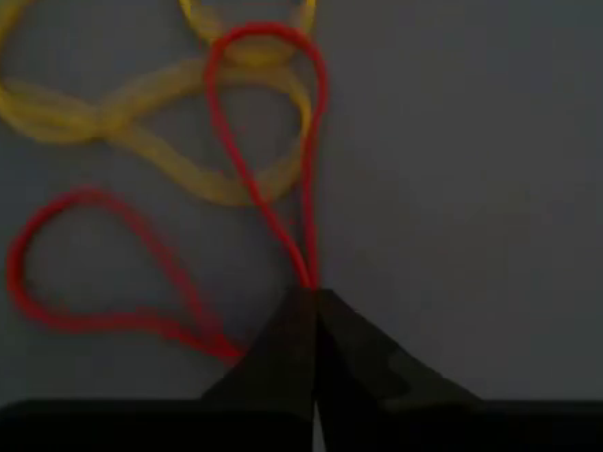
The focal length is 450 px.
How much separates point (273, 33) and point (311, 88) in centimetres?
1.5

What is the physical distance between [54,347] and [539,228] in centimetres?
11.8

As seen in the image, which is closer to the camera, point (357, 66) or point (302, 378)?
point (302, 378)

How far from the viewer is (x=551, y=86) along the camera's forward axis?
11.0cm

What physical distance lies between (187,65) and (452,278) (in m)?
0.08

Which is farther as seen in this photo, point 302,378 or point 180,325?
point 180,325

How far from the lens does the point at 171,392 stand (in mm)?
102

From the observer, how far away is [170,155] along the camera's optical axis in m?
0.10

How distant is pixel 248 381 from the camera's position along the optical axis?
0.06 metres

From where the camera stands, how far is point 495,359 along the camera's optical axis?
10.9 centimetres

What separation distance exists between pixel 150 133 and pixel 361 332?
0.209 feet

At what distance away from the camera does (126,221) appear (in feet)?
0.33

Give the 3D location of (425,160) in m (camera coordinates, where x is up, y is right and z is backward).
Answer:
(0.015, 0.029, -0.107)

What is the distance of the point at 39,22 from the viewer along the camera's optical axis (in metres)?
0.10

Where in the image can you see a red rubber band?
[261,162]

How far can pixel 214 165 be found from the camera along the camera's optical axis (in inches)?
4.01

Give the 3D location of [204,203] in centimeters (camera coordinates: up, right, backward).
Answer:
(0.5, -2.2, -10.2)

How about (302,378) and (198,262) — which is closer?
(302,378)
